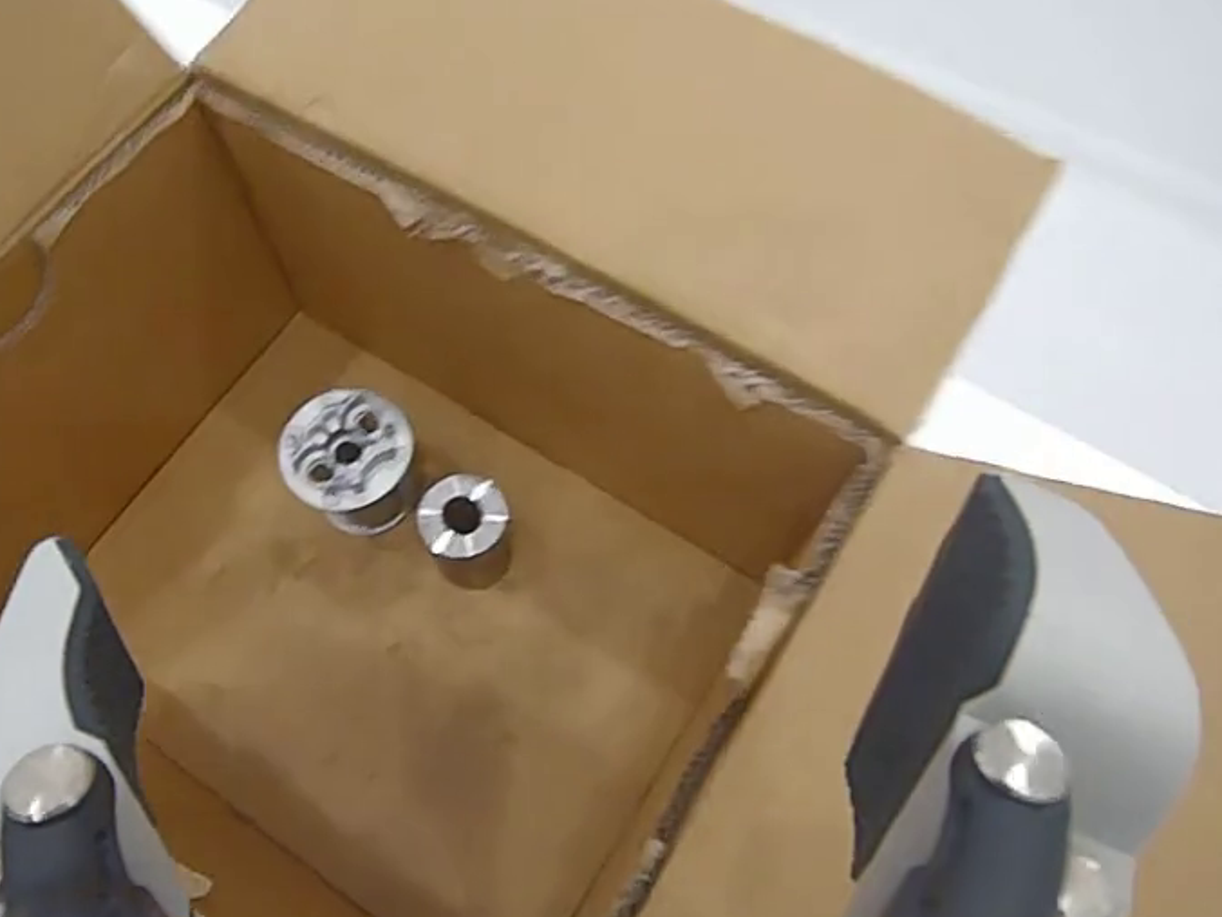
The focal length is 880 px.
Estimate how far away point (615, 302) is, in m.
0.306
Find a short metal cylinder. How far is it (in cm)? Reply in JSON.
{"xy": [463, 521], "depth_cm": 39.7}
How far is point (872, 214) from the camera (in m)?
0.304
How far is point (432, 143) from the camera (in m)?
0.322
